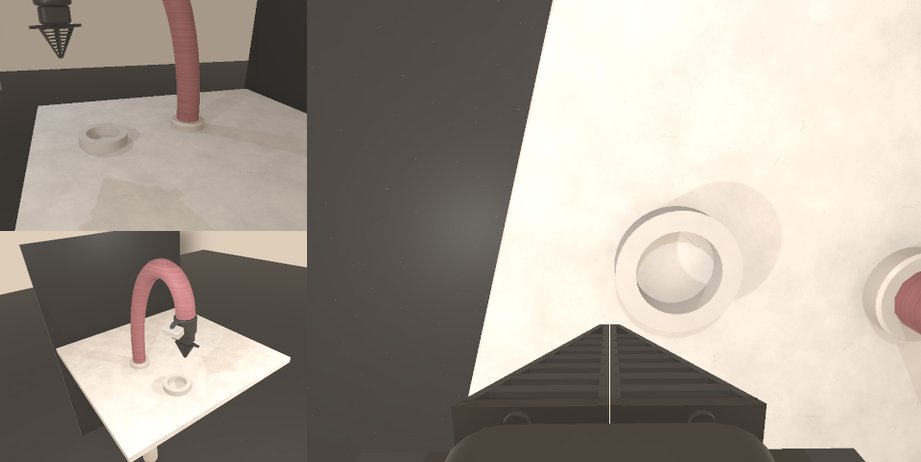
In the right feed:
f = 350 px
<question>What forward distance along the approach axis separates the fingertips from the roll of tape? (in millimeters)</question>
<answer>About 180 millimetres, forward only.</answer>
<question>Are the gripper and the roll of tape aligned to within 50 millimetres? Answer yes or no.</question>
<answer>no</answer>
